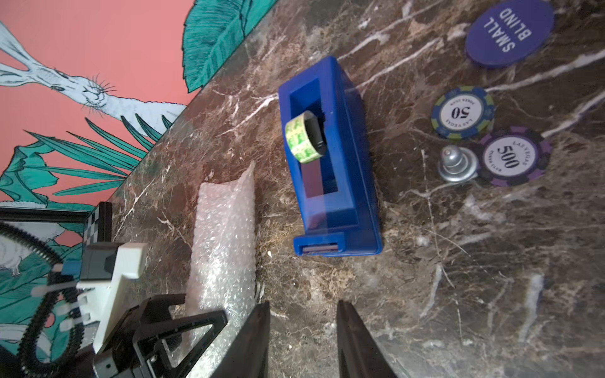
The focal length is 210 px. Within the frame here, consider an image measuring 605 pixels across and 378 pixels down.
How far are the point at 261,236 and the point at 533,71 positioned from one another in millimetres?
284

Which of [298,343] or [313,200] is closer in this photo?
[313,200]

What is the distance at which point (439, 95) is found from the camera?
0.595 feet

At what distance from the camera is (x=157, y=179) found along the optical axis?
18.38 inches

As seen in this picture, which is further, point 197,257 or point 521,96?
point 197,257

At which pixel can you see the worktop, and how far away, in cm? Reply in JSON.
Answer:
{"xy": [425, 311], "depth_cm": 16.8}

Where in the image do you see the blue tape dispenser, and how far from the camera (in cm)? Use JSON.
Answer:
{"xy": [354, 169], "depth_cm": 16.9}

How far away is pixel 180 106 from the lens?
479mm

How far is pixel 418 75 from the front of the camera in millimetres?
193

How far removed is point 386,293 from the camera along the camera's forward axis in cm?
18.5

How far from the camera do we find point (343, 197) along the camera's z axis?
0.536 ft

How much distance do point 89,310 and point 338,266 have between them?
0.785ft

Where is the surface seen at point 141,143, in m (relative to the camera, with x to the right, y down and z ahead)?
(-0.403, -0.120, 0.539)

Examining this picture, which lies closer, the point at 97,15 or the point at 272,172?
the point at 272,172

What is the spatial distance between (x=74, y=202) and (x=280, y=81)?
0.792 metres

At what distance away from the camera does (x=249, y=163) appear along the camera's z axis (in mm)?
306

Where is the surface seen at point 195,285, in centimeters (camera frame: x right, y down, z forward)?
(-11.4, 9.4, 23.2)

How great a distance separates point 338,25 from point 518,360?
0.324 m

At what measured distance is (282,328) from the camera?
238 mm
